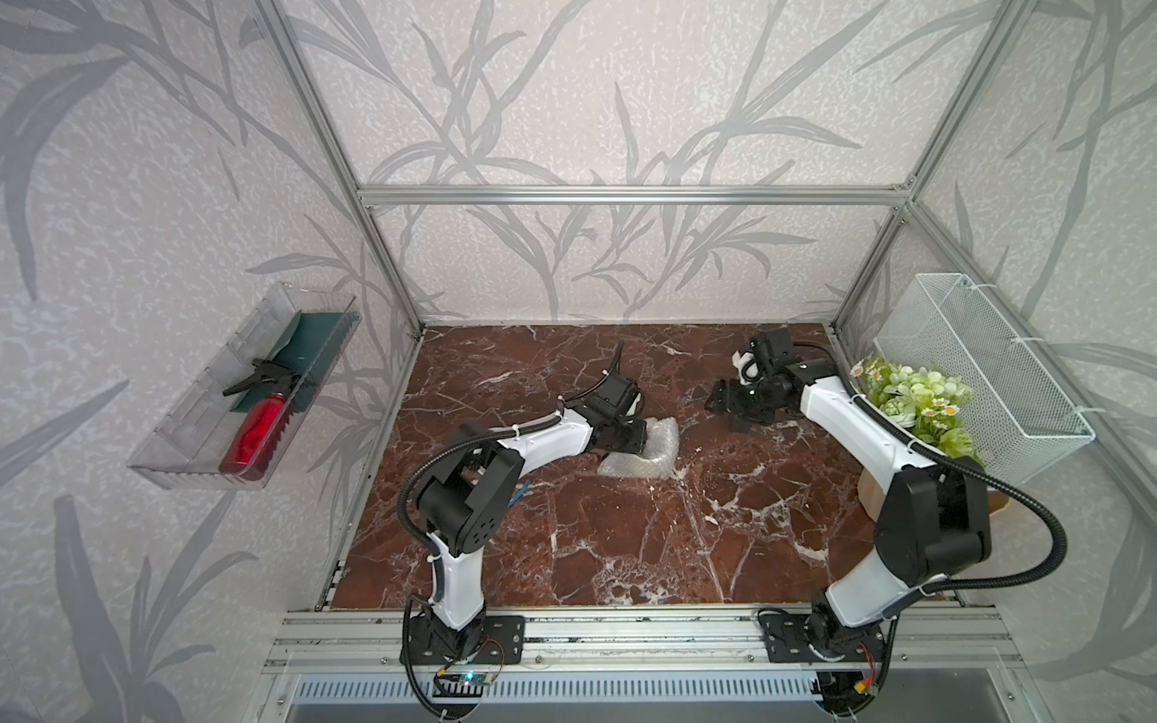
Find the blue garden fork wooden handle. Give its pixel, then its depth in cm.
(525, 484), 92.3 cm
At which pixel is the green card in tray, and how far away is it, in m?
(322, 341), 0.696 m
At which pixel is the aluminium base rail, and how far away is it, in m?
(356, 640), 0.765 m
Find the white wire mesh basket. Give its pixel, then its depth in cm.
(1015, 422), 60.3 cm
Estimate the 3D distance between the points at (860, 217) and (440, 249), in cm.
99.8
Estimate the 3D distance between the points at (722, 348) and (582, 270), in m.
0.423
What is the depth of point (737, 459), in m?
0.976
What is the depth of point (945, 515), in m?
0.490
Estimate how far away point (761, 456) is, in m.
0.978
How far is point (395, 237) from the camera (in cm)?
105.6
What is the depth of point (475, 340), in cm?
119.8
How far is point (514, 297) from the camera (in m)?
1.208
